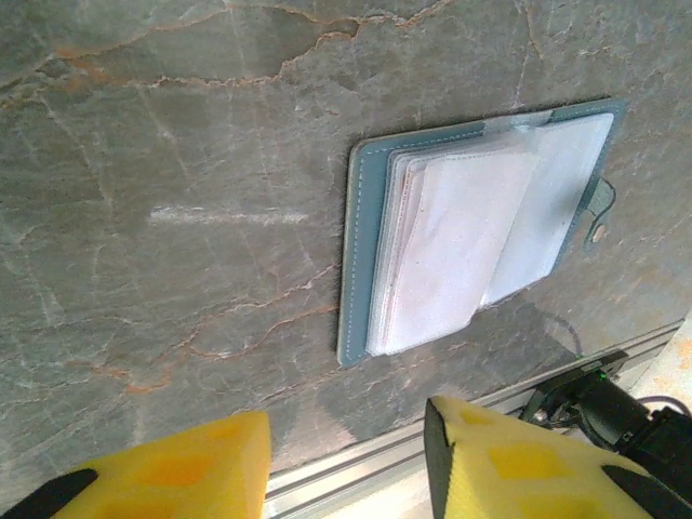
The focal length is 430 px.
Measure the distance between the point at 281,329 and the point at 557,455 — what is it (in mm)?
116

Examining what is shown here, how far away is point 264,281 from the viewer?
0.15 metres

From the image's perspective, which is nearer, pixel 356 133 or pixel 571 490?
pixel 571 490

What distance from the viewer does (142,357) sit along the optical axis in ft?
0.45

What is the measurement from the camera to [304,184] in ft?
0.45

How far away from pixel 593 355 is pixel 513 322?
23.9 centimetres

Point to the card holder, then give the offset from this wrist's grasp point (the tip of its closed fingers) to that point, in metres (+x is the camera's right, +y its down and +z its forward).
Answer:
(476, 231), offset (0.052, -0.046, 0.073)

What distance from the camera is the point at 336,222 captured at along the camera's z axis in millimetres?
152

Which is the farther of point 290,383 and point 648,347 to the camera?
point 648,347

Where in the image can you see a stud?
(597,229)

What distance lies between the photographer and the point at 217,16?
3.85 inches

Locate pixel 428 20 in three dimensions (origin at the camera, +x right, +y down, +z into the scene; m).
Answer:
(0.027, -0.073, 0.128)

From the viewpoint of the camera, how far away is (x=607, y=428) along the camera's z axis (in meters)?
0.41

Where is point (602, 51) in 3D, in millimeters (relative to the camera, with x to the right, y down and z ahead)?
(113, -91, 182)

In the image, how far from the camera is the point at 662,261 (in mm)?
406

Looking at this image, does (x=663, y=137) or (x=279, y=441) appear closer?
(x=279, y=441)

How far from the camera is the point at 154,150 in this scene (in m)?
0.11

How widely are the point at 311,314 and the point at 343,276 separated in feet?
0.07

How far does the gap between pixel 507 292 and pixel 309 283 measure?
0.421 ft
